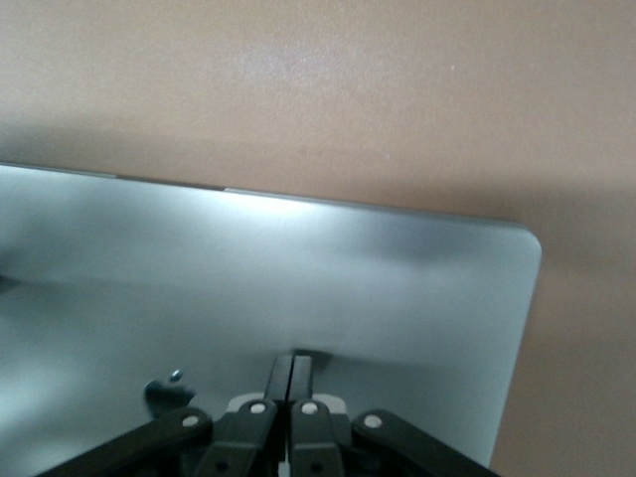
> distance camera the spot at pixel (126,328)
The distance from the camera to the spot at pixel (126,328) comes out to 189 millimetres.
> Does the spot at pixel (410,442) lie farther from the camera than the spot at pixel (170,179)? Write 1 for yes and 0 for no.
0
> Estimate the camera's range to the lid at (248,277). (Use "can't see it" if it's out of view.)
The estimated depth of the lid at (248,277) from the camera is 169 millimetres.
